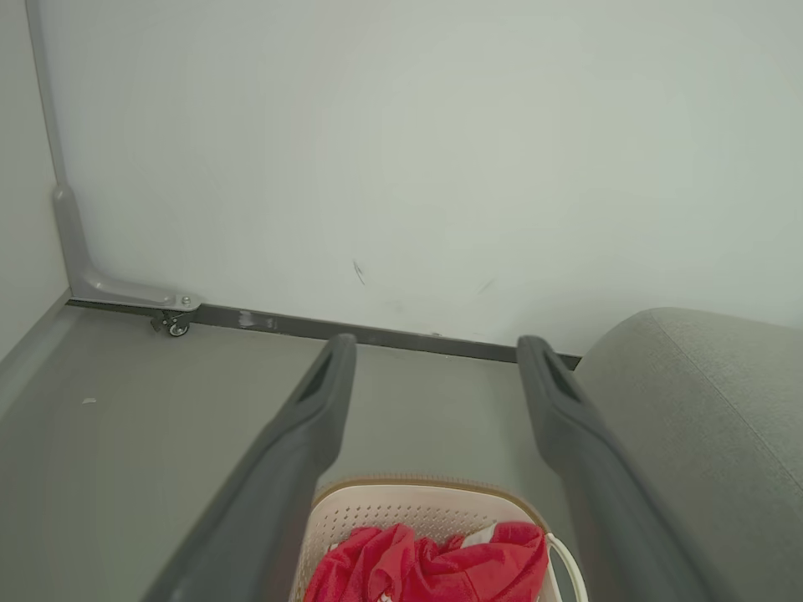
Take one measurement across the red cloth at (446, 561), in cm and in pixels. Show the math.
Physical size: about 25.6 cm
Opposite edges: (320, 561), (547, 561)
Size in pixels = 547 - 320 = 227 px
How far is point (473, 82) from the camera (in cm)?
66.0
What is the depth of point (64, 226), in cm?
64.2
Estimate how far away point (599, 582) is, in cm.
6.2
